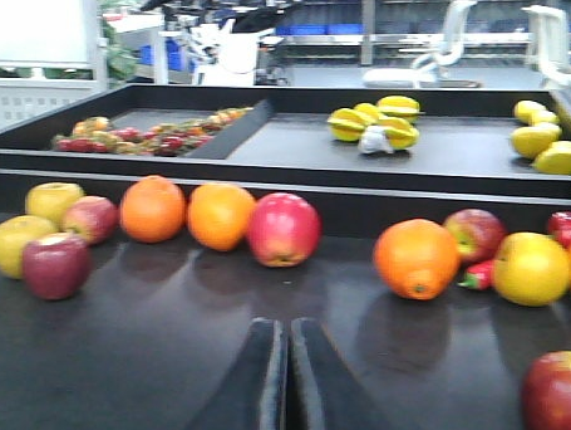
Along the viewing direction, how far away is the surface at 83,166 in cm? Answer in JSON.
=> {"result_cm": 109.6}
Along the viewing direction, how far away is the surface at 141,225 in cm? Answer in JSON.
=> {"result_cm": 86.9}
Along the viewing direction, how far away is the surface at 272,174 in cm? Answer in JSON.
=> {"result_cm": 100.9}
